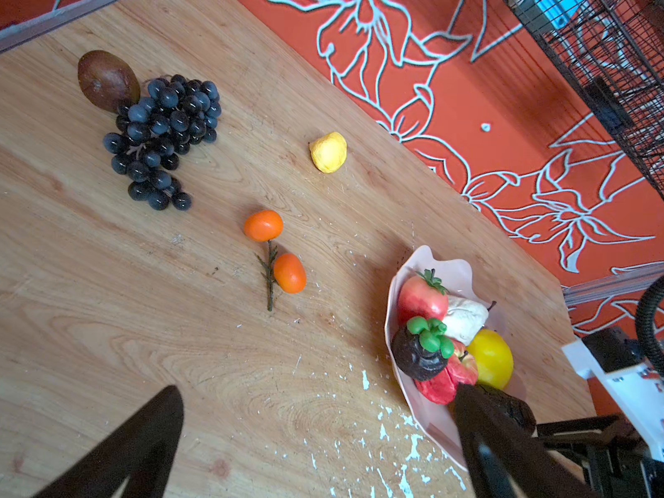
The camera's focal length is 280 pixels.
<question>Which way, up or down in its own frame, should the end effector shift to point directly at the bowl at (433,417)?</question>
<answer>Down.</answer>
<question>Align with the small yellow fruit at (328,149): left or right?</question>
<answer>Right.</answer>
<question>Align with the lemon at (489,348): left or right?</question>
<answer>Right.</answer>
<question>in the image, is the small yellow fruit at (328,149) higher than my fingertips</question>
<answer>Yes.</answer>
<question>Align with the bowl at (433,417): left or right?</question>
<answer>Right.</answer>
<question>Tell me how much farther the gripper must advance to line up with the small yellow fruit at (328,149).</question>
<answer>Around 35.7 centimeters.</answer>
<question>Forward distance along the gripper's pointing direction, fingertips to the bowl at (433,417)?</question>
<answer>Around 14.9 centimeters.</answer>
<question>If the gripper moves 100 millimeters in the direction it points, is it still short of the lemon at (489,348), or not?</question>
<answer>Yes.</answer>
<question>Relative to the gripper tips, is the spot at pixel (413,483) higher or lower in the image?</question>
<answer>Lower.</answer>
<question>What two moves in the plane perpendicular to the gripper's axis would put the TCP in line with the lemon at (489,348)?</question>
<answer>Right by 23.2 centimeters; down by 20.1 centimeters.</answer>
